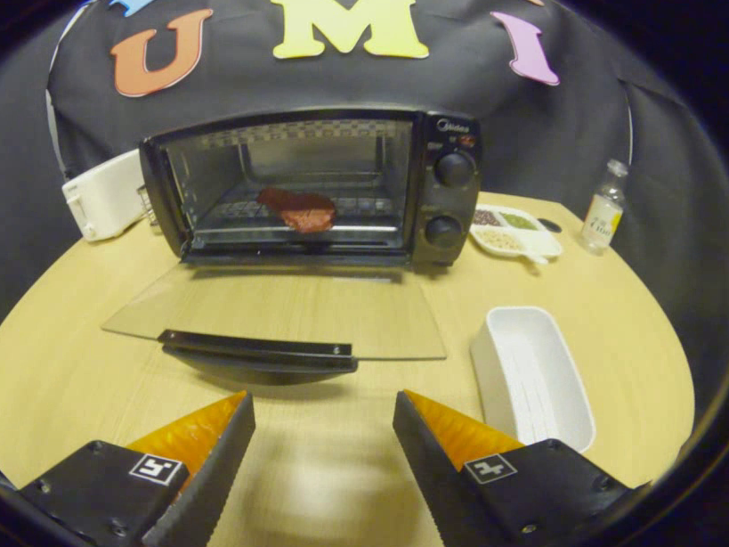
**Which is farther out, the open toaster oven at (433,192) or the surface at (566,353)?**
The open toaster oven at (433,192) is further away.

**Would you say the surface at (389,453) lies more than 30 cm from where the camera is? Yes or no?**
No.

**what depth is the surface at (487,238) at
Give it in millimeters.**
Around 383 mm.

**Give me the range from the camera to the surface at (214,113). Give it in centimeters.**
I'd say 51.3 cm.

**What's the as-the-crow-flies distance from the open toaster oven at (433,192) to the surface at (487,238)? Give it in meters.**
Approximately 0.170 m.

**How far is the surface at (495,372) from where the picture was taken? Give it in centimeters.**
The camera is 17.6 cm from the surface at (495,372).

